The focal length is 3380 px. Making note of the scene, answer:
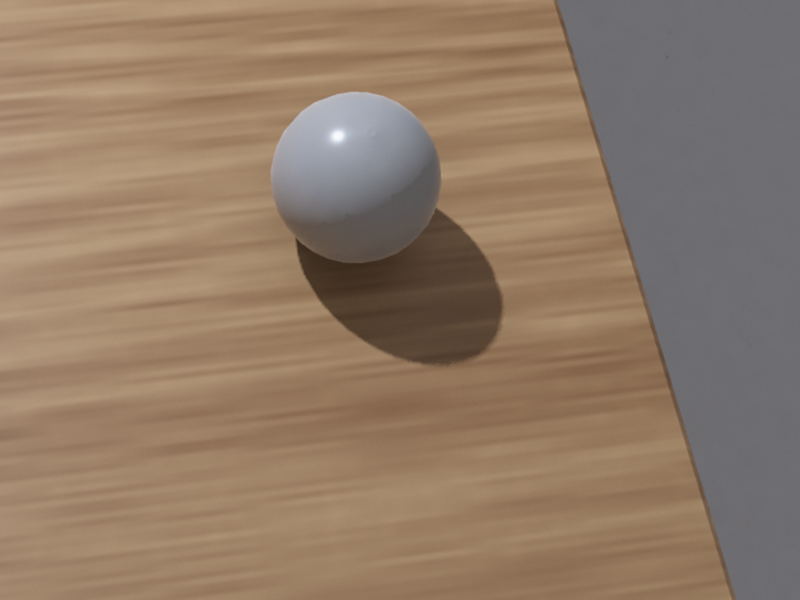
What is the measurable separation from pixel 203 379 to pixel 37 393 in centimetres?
4.1

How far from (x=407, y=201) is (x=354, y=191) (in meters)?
0.014

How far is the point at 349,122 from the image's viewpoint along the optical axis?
830 millimetres

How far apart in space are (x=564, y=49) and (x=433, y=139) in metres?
0.049

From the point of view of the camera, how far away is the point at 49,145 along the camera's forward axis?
0.861 meters

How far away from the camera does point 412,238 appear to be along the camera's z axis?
0.843m

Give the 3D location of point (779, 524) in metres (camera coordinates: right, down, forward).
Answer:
(0.180, 0.107, 1.605)

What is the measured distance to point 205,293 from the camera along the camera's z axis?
848mm

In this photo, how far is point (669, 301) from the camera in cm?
165.5

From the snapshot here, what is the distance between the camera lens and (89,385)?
829mm

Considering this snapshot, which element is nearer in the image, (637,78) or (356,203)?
(356,203)

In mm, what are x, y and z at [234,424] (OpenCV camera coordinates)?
(-41, 31, 831)

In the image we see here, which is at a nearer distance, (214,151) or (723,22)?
(214,151)

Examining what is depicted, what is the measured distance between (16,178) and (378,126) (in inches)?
3.75

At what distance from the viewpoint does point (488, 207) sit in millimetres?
876

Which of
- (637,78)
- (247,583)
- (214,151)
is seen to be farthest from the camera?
(637,78)

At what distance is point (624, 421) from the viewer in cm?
85.2
